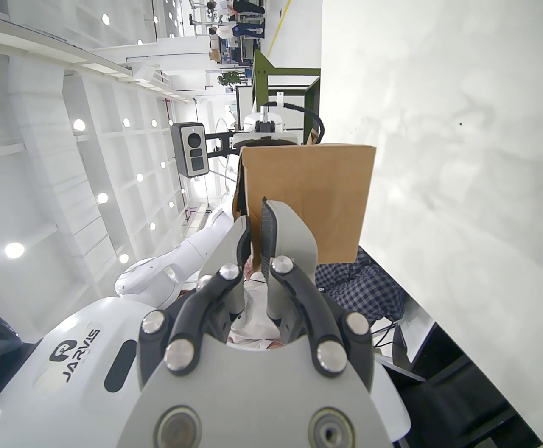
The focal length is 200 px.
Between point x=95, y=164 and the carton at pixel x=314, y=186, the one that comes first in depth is the carton at pixel x=314, y=186.
